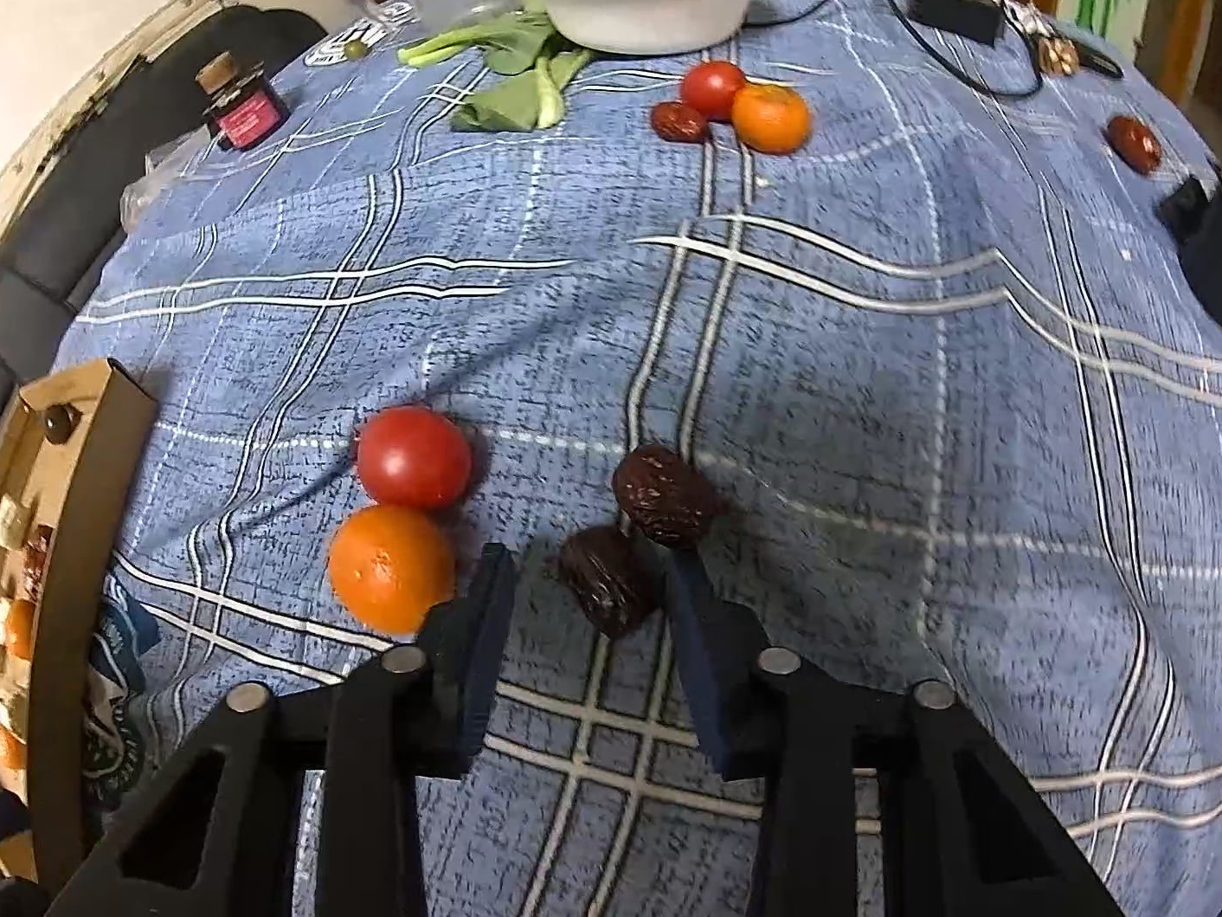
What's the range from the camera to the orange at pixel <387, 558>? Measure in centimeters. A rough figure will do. 12 cm, roughly.
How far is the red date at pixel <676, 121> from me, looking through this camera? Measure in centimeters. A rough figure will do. That's 20 cm.
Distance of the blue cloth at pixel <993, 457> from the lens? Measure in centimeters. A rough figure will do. Approximately 11 cm.
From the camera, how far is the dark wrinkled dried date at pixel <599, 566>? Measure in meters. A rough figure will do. Looks like 0.12 m.
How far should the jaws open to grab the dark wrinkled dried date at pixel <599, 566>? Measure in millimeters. 16 mm or so.
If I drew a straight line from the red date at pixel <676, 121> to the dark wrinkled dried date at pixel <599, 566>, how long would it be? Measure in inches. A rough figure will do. Close to 7 in.
